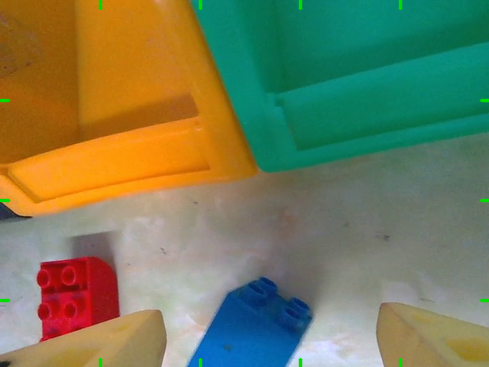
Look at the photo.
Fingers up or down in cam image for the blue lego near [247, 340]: down
